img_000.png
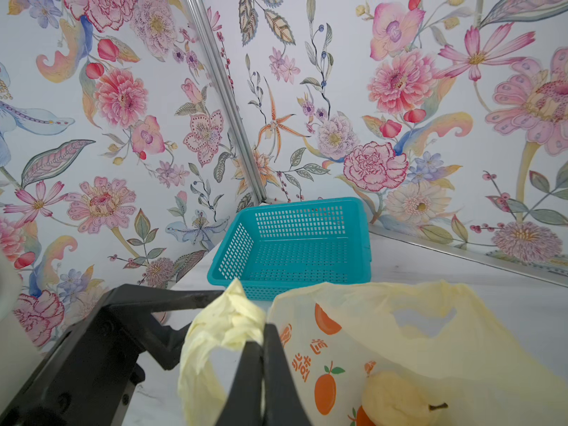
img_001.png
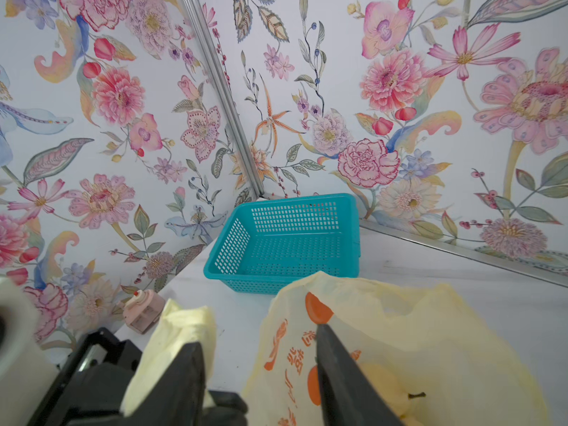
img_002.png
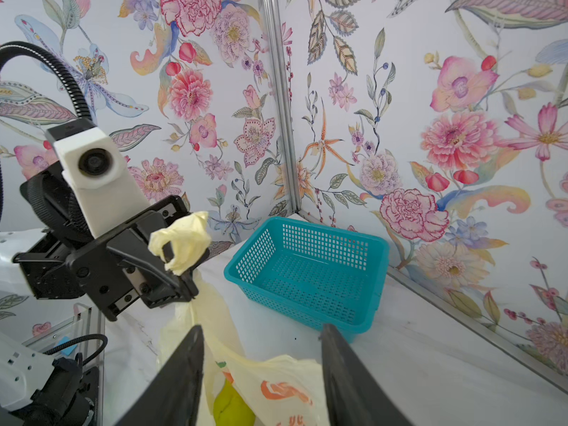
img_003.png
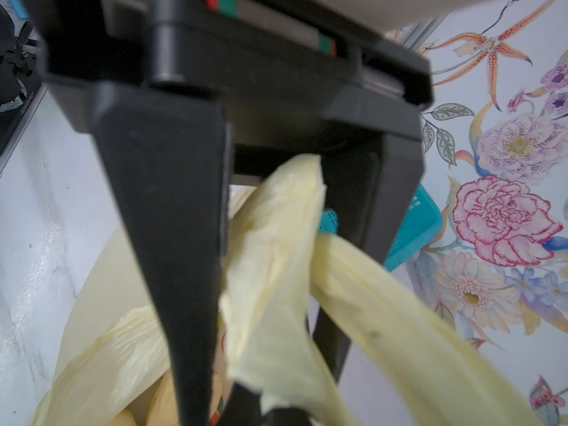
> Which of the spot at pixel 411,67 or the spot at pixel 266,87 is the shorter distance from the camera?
The spot at pixel 266,87
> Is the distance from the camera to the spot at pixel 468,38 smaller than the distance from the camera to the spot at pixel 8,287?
No
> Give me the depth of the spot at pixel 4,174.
Around 0.287 metres
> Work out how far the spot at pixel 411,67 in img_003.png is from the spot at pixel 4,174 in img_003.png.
Around 0.471 metres
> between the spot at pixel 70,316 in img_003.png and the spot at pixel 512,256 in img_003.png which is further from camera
The spot at pixel 512,256 in img_003.png
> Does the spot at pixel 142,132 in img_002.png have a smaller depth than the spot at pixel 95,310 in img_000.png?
No
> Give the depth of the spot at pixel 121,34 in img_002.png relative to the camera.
Around 0.517 metres
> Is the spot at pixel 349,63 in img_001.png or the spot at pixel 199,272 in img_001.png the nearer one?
The spot at pixel 349,63 in img_001.png
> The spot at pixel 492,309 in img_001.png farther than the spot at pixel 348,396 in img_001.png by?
Around 0.400 metres
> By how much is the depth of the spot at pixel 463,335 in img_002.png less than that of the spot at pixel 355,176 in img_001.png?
0.145 metres
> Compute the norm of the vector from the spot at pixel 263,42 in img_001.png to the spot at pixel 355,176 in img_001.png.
Around 0.406 metres
